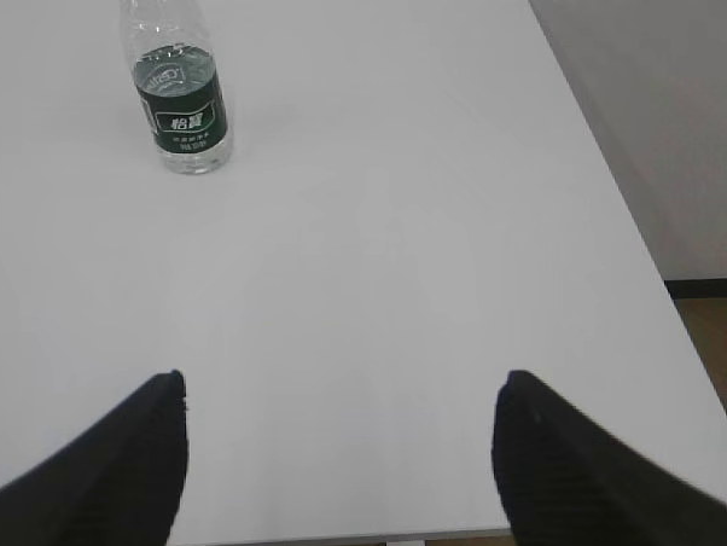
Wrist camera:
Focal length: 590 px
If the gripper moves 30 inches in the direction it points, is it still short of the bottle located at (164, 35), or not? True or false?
false
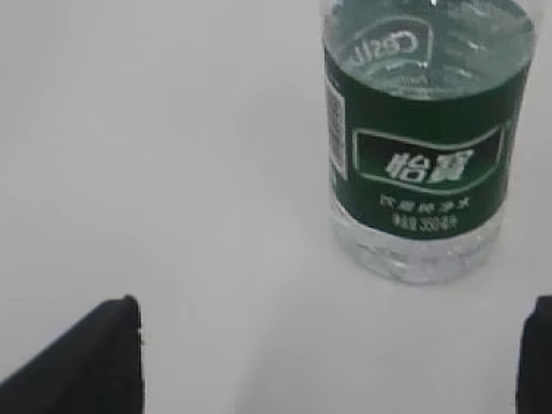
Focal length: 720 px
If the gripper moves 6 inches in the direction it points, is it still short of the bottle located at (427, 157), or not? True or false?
false
